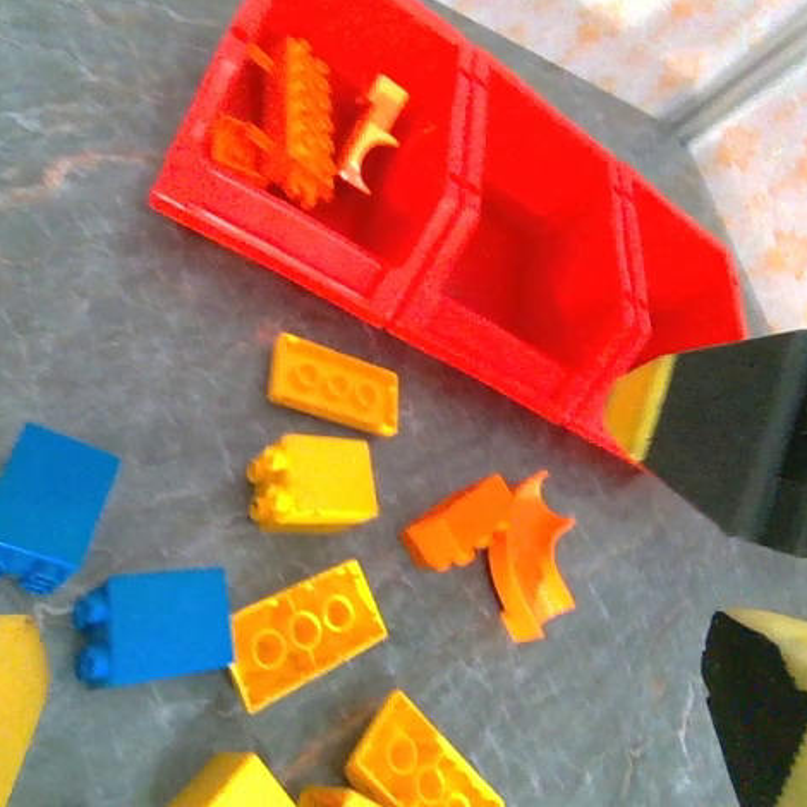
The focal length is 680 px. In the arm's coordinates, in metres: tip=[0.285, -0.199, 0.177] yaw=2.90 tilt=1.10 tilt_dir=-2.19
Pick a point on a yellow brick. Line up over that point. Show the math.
Yellow brick: at (321, 382)
Spot straight below the gripper: (69, 720)
Offset right in the image: about 0.080 m
Offset up in the image: about 0.144 m
Image right, in the arm's axes = (cos(yaw), sin(yaw)) = (cos(2.90), sin(2.90)) = (-0.971, 0.239)
Image up, in the arm's axes = (-sin(yaw), cos(yaw)) = (-0.239, -0.971)
Move = offset right * image right + offset up * image up = 0.080 * (-0.971, 0.239) + 0.144 * (-0.239, -0.971) = (-0.112, -0.121) m
New position = tip + move = (0.285, -0.199) + (-0.112, -0.121) = (0.173, -0.320) m
Distance to move = sqrt((-0.112)^2 + (-0.121)^2) = 0.165 m
Lined up to begin with (within 0.02 m)? 0.165 >= 0.02, so no
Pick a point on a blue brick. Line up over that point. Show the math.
Blue brick: at (35, 527)
Spot straight below the gripper: (69, 720)
Offset right in the image: about -0.028 m
Offset up in the image: about 0.050 m
Image right, in the arm's axes = (cos(yaw), sin(yaw)) = (cos(2.90), sin(2.90)) = (-0.971, 0.239)
Image up, in the arm's axes = (-sin(yaw), cos(yaw)) = (-0.239, -0.971)
Move = offset right * image right + offset up * image up = -0.028 * (-0.971, 0.239) + 0.050 * (-0.239, -0.971) = (0.015, -0.055) m
New position = tip + move = (0.285, -0.199) + (0.015, -0.055) = (0.300, -0.254) m
Distance to move = sqrt(0.015^2 + (-0.055)^2) = 0.057 m
Lined up to begin with (within 0.02 m)? 0.057 >= 0.02, so no
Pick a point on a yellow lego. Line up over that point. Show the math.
Yellow lego: at (321, 622)
Spot straight below the gripper: (69, 720)
Offset right in the image: about 0.079 m
Offset up in the image: about 0.036 m
Image right, in the arm's axes = (cos(yaw), sin(yaw)) = (cos(2.90), sin(2.90)) = (-0.971, 0.239)
Image up, in the arm's axes = (-sin(yaw), cos(yaw)) = (-0.239, -0.971)
Move = offset right * image right + offset up * image up = 0.079 * (-0.971, 0.239) + 0.036 * (-0.239, -0.971) = (-0.085, -0.016) m
New position = tip + move = (0.285, -0.199) + (-0.085, -0.016) = (0.200, -0.215) m
Distance to move = sqrt((-0.085)^2 + (-0.016)^2) = 0.086 m
Lined up to begin with (within 0.02 m)? 0.086 >= 0.02, so no
